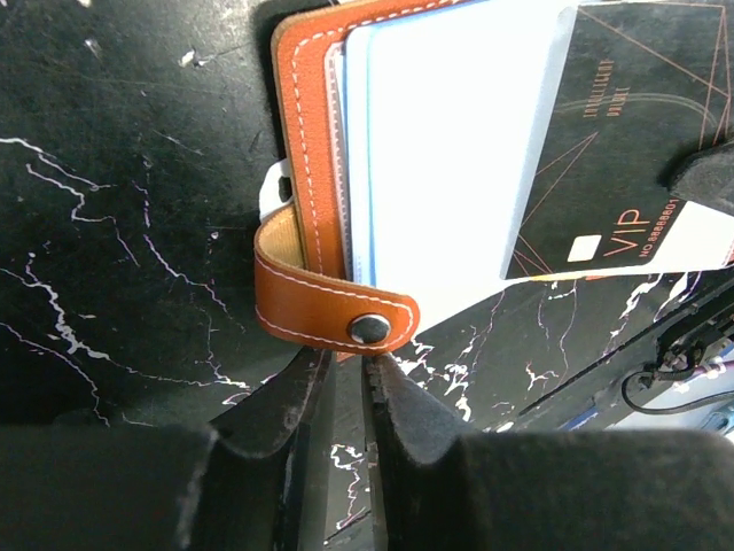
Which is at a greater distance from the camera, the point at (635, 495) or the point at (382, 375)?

the point at (382, 375)

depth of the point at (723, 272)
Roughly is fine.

309 mm

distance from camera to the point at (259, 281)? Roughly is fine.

115 mm

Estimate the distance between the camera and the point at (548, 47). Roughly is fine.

109 mm

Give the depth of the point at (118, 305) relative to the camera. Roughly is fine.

111 mm

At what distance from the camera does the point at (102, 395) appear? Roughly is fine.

124 mm

